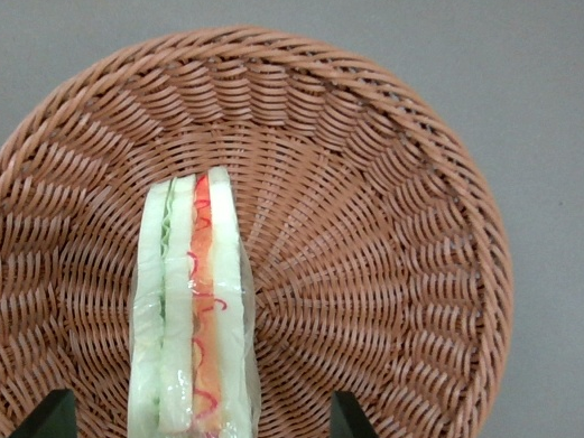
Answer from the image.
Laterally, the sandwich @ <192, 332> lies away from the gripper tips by 7 millimetres left.
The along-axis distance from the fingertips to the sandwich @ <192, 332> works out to 17 millimetres.
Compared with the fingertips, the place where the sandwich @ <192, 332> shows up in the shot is higher.
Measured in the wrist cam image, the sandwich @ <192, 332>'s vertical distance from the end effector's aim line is 20 millimetres up.
